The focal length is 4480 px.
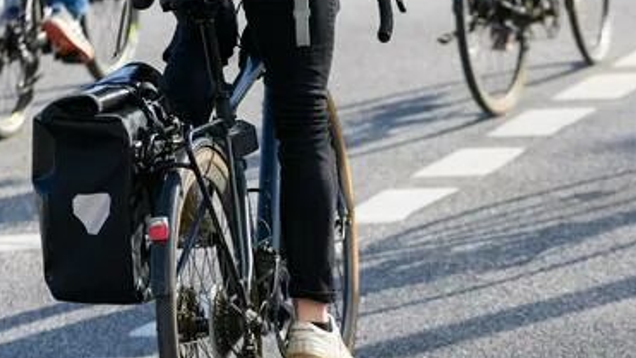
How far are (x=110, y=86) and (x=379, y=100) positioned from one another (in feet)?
31.2

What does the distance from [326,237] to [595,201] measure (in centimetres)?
481

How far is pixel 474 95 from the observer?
57.0ft

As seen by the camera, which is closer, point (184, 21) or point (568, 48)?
point (184, 21)

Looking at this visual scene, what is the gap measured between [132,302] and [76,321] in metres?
3.63

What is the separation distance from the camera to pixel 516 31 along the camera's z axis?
1773 centimetres

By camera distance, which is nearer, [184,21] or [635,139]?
[184,21]

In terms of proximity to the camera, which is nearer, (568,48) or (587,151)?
(587,151)

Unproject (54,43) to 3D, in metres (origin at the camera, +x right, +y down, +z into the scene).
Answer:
(-1.06, -0.55, 18.04)

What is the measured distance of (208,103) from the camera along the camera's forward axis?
964cm

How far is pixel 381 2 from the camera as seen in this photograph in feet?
33.2

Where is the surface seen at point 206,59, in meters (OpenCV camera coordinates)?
(-0.24, -0.26, 9.62)

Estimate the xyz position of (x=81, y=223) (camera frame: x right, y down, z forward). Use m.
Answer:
(-0.47, 0.09, 8.96)

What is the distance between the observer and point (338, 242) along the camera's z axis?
436 inches

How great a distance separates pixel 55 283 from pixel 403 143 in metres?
7.90

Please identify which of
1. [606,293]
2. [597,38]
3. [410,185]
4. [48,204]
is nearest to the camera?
[48,204]

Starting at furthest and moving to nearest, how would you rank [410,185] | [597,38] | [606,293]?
[597,38] > [410,185] > [606,293]

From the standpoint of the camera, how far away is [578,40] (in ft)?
62.6

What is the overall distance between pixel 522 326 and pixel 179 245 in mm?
3078

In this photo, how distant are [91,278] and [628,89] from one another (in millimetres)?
9372

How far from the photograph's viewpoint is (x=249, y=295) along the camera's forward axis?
9.74 meters

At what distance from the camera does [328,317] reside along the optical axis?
33.3 ft

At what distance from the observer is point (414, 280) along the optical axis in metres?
13.2
